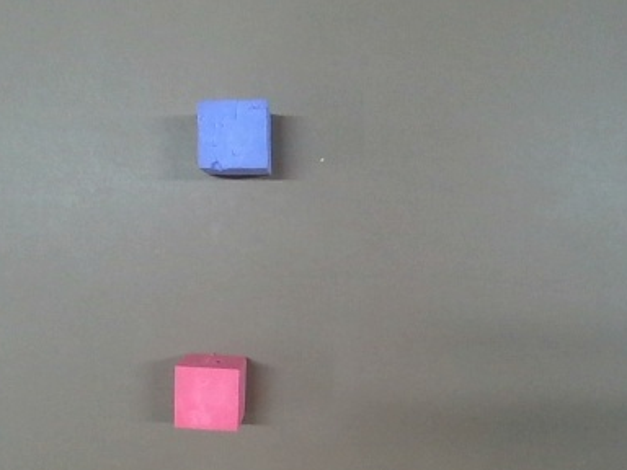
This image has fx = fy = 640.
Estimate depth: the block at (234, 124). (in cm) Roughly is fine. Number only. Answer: 55
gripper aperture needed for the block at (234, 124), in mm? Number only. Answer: 63
